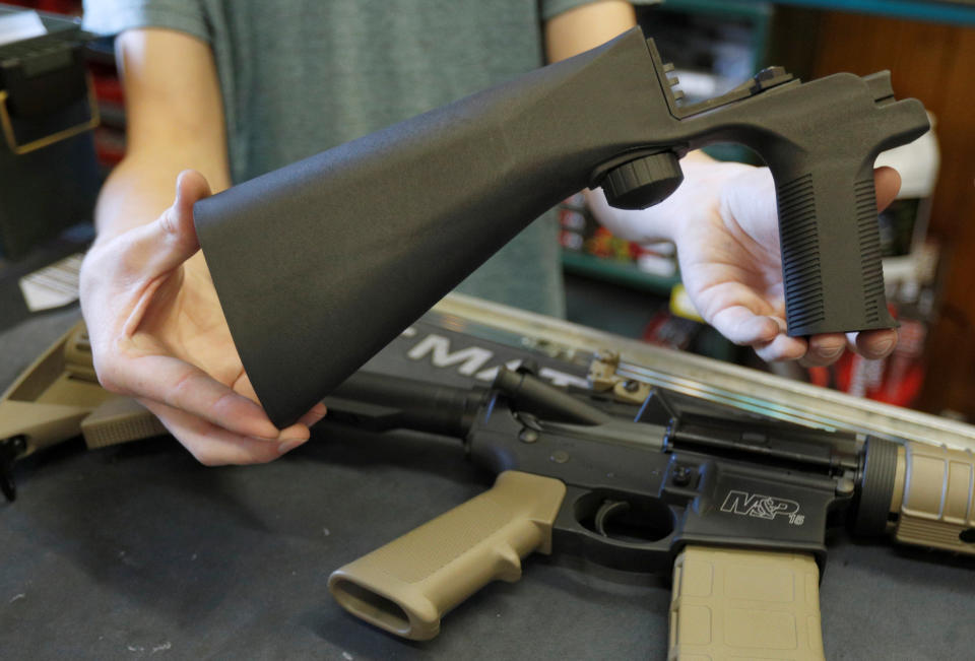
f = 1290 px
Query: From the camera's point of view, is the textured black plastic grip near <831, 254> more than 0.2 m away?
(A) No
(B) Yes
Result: B
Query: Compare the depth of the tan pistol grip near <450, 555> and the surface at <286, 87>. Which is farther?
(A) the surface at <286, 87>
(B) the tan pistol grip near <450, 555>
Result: A
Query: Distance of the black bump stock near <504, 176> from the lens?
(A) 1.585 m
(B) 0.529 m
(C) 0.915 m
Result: B
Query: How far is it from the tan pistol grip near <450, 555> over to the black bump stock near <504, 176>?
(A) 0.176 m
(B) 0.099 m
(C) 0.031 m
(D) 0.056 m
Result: A
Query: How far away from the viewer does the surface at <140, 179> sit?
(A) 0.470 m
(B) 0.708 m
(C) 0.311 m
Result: B
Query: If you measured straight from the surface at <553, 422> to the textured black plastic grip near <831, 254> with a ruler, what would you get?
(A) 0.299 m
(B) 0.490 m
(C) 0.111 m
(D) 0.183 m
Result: D
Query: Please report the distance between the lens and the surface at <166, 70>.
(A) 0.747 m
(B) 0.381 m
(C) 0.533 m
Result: A
